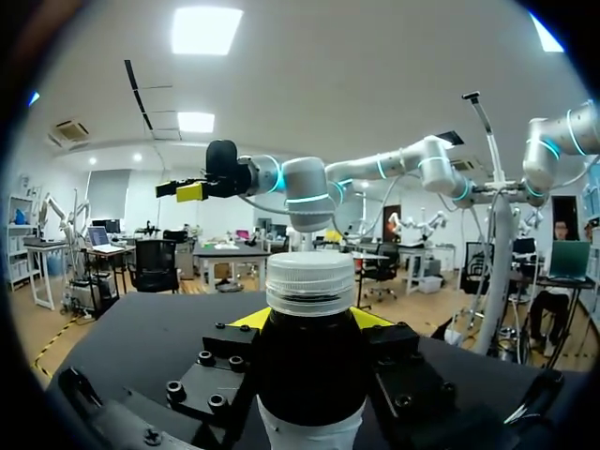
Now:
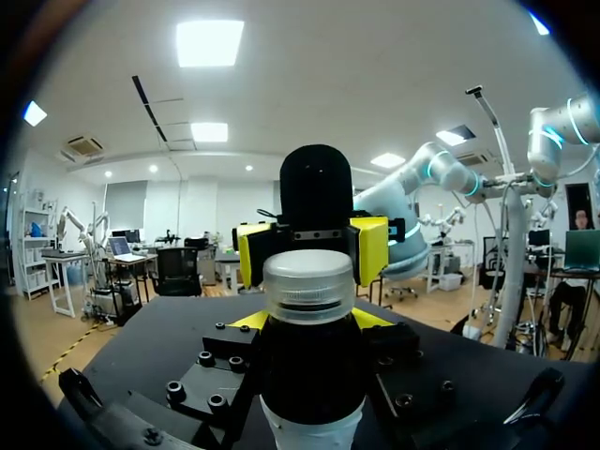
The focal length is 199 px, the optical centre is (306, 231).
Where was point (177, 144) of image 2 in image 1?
[163, 133]
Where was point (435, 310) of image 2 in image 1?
[414, 312]
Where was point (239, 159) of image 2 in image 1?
hidden
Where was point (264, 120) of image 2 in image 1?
[252, 113]
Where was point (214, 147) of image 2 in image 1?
[199, 138]
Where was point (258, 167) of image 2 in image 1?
hidden
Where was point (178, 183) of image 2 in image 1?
[161, 173]
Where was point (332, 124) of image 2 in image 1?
[320, 121]
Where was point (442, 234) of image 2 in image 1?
[424, 237]
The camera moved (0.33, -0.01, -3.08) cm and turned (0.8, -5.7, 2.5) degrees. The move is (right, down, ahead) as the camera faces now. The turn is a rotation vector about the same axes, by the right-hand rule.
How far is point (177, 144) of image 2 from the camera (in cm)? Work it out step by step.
Match in image 1: (163, 133)
Lens distortion: too large to triangulate
Depth by eye ~ 204.3 cm
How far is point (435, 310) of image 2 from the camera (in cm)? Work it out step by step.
Match in image 1: (414, 312)
Lens distortion: too large to triangulate
Depth by eye ~ 219.4 cm
